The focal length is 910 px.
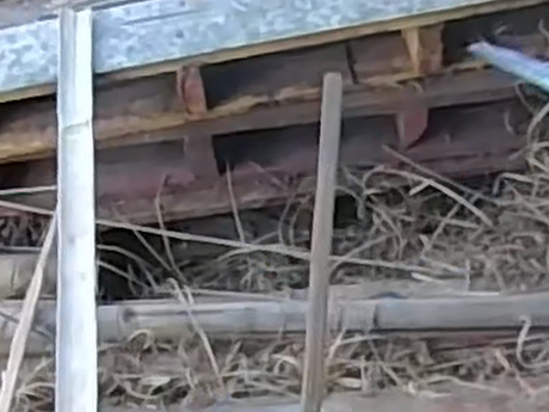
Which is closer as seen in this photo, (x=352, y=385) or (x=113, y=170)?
(x=352, y=385)

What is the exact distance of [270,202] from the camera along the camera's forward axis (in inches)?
50.37

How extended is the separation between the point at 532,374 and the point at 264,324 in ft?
0.926

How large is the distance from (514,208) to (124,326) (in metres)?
0.558

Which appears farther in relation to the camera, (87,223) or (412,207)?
(412,207)

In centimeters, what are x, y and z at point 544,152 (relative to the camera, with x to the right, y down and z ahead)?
(35.3, -7.0, 123.1)

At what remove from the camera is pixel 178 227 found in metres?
1.307

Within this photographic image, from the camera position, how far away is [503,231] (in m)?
1.250

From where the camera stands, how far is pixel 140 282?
1.291 metres

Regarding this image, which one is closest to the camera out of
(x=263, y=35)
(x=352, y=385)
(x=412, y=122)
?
(x=352, y=385)

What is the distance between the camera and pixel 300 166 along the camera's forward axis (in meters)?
1.271

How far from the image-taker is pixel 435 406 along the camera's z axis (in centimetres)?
91.7

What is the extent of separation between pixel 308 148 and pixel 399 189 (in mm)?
136

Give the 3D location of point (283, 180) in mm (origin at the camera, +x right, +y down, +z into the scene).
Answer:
(12, -35, 1275)

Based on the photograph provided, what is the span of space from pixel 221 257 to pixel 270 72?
0.288 metres

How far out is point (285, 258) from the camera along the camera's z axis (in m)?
1.297

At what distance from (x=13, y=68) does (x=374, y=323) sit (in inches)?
21.12

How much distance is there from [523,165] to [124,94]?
536 millimetres

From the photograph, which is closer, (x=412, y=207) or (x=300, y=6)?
(x=300, y=6)

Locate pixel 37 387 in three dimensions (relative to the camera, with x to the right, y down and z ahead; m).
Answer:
(-0.270, 0.207, 1.020)

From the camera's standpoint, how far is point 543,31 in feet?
3.883

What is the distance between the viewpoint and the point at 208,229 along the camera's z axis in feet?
4.269

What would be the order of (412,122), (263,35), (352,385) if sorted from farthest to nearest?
(412,122)
(263,35)
(352,385)
